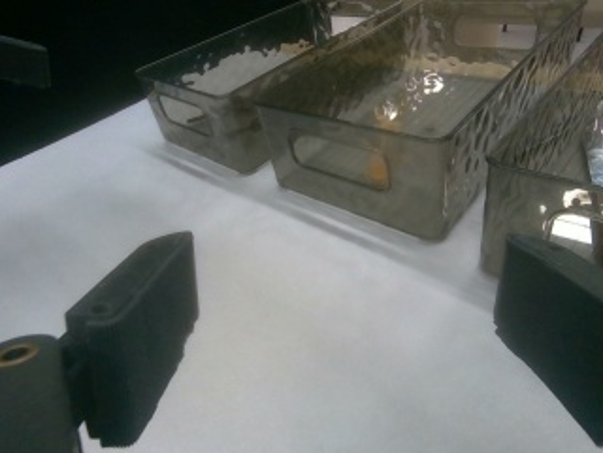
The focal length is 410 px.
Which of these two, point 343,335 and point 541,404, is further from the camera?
point 343,335

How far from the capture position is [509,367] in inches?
7.64

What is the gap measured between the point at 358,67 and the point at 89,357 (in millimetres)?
373

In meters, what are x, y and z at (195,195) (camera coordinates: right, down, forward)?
(-0.094, -0.028, 0.364)

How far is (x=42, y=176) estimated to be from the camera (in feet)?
1.482

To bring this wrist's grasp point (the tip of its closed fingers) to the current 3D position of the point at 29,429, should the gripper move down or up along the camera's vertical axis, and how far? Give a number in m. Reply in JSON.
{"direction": "down", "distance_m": 0.016}

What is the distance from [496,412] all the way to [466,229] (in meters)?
0.122

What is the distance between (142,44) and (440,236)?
1.159 metres

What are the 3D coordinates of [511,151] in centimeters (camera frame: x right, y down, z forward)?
(11.3, -4.0, 21.8)

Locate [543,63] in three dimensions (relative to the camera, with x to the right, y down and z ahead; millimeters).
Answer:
(183, -123, 303)

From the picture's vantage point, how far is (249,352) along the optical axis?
229 mm

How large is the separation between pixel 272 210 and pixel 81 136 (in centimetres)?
32.9

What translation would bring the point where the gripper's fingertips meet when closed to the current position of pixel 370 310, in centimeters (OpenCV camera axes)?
(2.9, 4.2, 12.3)

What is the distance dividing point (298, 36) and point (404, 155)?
386 mm

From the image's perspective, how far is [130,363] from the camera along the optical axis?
0.215 ft

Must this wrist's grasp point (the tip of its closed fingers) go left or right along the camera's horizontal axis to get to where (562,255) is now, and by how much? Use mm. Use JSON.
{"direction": "right", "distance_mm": 42}

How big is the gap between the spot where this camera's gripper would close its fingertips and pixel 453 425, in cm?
12.0

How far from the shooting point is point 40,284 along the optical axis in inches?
12.21

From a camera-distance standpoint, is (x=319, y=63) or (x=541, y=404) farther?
(x=319, y=63)

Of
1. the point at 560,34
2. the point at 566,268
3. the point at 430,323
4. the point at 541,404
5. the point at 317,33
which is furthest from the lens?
the point at 317,33

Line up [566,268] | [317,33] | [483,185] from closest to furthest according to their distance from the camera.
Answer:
1. [566,268]
2. [483,185]
3. [317,33]

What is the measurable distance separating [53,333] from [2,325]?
0.153 ft

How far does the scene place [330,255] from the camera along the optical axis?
0.275 metres

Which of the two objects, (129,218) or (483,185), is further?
(129,218)

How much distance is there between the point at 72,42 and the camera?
3.462ft

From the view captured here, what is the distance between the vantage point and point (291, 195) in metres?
0.337

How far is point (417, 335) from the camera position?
217 mm
